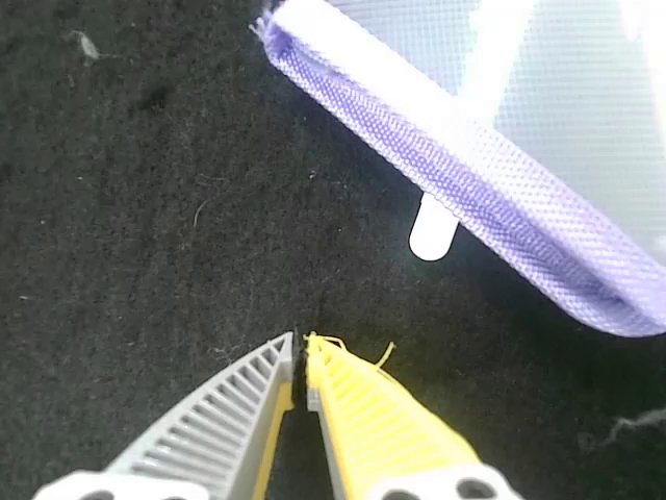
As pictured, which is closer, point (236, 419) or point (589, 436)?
point (236, 419)

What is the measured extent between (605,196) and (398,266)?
6.7cm

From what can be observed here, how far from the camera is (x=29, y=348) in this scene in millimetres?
145

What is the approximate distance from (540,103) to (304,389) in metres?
0.12

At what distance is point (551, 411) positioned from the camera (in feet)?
0.47

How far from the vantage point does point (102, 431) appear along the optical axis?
14.2cm

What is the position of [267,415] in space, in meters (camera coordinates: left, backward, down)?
(0.012, -0.104, 0.037)

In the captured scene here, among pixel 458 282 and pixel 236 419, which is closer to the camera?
pixel 236 419

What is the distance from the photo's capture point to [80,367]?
144 millimetres

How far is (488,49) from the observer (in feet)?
0.50

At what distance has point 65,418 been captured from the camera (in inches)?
5.60

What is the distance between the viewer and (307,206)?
0.490ft

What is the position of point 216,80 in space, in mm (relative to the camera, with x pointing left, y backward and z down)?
(34, -154, -54)

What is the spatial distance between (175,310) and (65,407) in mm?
43

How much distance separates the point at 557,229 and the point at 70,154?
0.14 metres

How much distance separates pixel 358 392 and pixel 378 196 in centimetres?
6.5

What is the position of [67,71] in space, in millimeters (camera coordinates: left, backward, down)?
(83, -154, -57)

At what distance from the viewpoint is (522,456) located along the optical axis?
5.55 inches

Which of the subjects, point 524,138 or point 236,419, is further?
point 524,138

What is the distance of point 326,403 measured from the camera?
106 mm

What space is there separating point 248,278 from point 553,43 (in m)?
0.12
